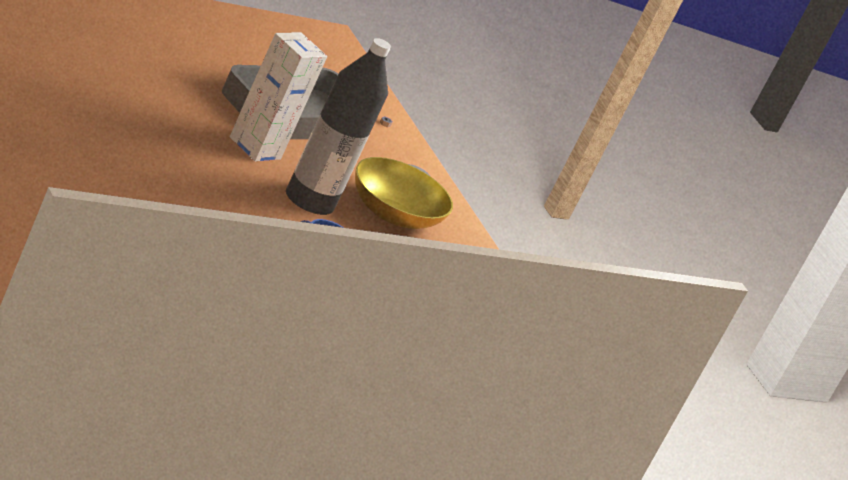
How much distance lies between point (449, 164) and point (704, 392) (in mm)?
887

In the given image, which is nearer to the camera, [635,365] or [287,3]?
[635,365]

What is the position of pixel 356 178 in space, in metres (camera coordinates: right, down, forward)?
(-0.113, -0.103, 4.392)

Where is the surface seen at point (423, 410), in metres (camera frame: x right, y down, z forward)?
(-0.001, 0.249, 3.825)

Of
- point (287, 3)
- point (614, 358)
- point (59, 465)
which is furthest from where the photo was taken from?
point (287, 3)

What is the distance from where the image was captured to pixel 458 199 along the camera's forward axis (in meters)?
4.593

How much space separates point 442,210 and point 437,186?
0.172 ft

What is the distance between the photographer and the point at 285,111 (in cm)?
436.7

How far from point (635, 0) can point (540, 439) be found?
384.9 centimetres

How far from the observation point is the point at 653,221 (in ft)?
21.282

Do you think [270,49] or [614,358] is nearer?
[614,358]

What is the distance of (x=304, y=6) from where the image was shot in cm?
671.0

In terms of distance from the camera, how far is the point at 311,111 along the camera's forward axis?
182.64 inches

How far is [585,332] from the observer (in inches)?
151.90

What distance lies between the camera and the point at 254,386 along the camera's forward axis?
12.027 feet

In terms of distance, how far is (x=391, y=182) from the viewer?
449.7cm

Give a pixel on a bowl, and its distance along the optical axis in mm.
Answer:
[401,193], 4496 mm

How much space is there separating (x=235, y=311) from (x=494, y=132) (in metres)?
3.027
